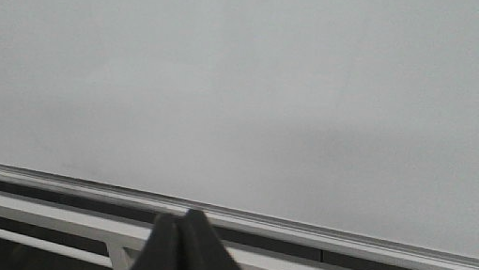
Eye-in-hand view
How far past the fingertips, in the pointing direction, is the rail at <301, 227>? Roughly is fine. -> Approx. 20 cm.
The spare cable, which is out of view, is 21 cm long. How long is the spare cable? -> 21 cm
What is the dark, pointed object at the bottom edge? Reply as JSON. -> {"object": "gripper"}
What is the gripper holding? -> The gripper doesn't appear to be holding anything.
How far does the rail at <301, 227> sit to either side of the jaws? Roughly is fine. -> It's 9 cm to the right.
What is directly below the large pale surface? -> A long metallic-looking rail runs directly below the large pale surface.
